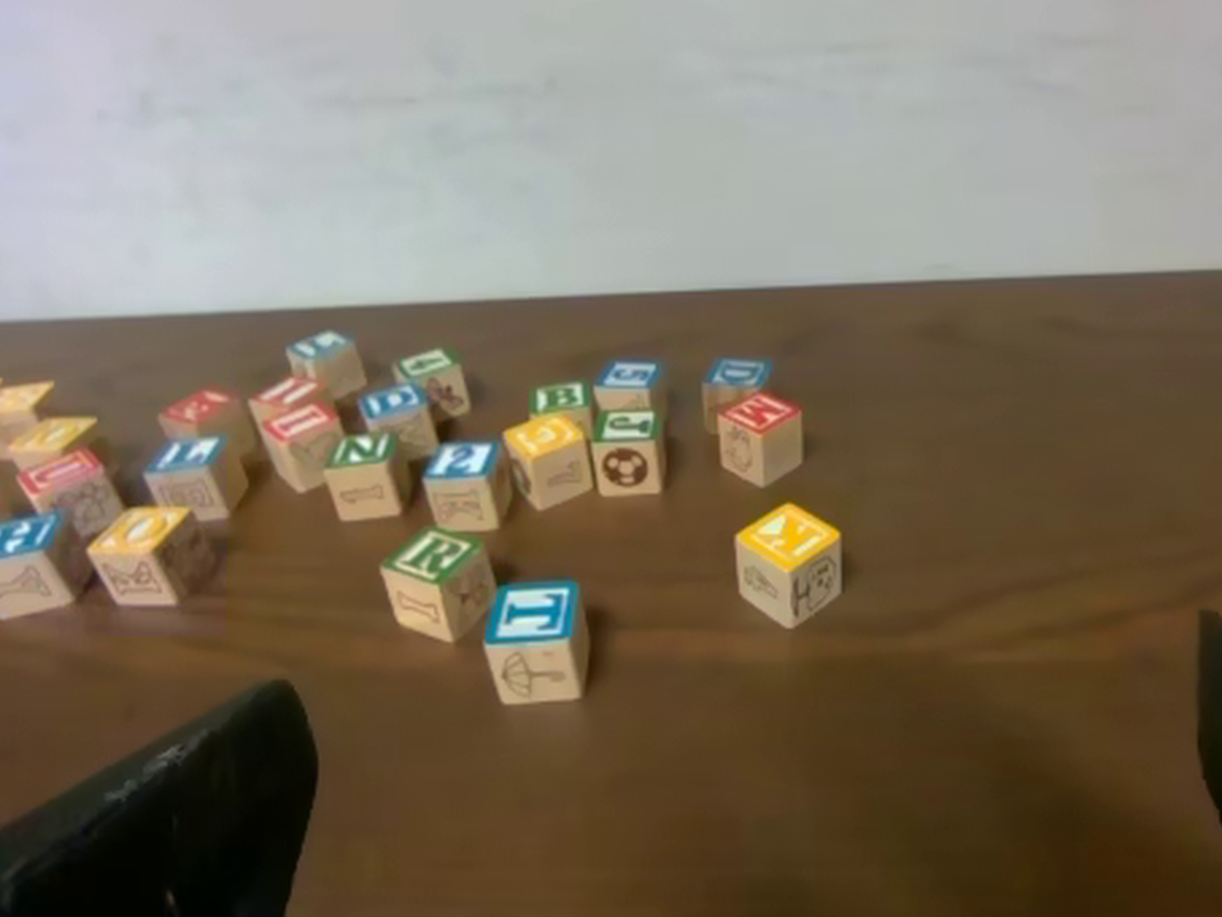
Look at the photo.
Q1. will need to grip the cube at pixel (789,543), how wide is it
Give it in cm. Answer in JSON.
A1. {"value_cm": 4.5}

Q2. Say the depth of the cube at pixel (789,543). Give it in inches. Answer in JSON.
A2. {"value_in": 13.1}

